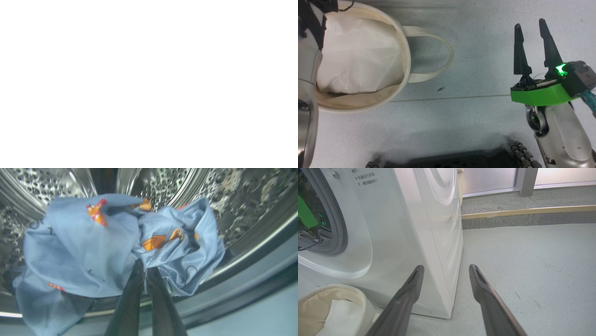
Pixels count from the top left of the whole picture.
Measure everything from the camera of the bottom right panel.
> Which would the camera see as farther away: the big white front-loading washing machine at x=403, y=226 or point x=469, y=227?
Point x=469, y=227 is farther.
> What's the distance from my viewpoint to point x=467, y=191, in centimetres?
93.2 cm, roughly.
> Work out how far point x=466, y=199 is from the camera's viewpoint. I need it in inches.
It's roughly 35.6 in from the lens.
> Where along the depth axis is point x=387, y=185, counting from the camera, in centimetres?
Point x=387, y=185 sits about 12.5 cm away.
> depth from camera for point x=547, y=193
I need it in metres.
Approximately 0.756 m.
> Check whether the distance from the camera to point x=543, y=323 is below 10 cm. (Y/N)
N
